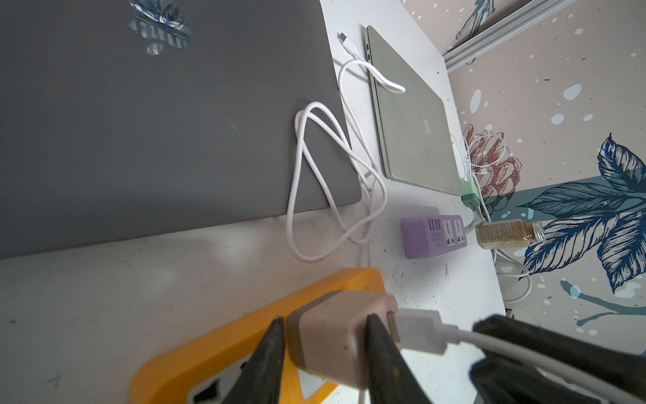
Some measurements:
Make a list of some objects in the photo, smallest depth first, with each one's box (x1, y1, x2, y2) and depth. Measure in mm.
- silver laptop: [0, 0, 361, 257], 102 mm
- white cable: [286, 34, 405, 266], 226 mm
- purple power strip: [401, 215, 467, 259], 268 mm
- silver laptop: [364, 26, 462, 196], 347 mm
- glass spice jar: [475, 219, 545, 249], 486 mm
- green plug: [461, 181, 480, 210], 503 mm
- white cable: [450, 134, 472, 182], 579 mm

